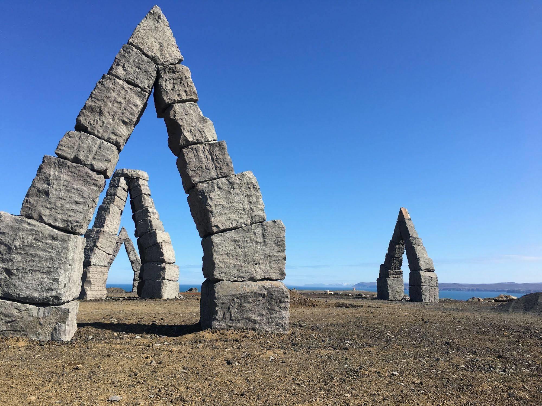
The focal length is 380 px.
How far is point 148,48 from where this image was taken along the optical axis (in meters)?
6.36

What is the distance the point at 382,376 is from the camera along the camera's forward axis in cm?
405

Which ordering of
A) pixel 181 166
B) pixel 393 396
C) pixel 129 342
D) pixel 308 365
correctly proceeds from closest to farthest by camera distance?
pixel 393 396, pixel 308 365, pixel 129 342, pixel 181 166

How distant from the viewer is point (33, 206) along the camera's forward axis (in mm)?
5332

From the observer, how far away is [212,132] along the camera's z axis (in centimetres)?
648

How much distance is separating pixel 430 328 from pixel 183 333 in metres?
4.62

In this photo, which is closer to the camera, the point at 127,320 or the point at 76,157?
the point at 76,157

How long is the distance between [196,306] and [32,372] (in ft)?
24.8

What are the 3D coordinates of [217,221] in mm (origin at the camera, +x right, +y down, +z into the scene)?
(-850, 295, 6086)

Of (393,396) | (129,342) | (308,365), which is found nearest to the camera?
(393,396)

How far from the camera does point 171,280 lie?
1475cm

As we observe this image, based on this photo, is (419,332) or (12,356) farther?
(419,332)

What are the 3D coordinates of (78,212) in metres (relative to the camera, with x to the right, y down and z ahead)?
(-2.79, 0.14, 5.51)

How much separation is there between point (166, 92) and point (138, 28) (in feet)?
3.75

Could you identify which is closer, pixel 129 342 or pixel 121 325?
pixel 129 342

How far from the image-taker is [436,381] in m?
3.93

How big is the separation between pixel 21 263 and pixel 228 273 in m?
2.86

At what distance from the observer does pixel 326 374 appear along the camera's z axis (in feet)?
13.3

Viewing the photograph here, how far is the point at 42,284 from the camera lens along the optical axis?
520 centimetres

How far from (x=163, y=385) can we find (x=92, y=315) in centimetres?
575

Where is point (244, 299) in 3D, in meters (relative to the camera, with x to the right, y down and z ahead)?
(-0.41, 1.48, 5.85)

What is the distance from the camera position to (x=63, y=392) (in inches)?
131

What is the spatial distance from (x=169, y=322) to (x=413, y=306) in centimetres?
925
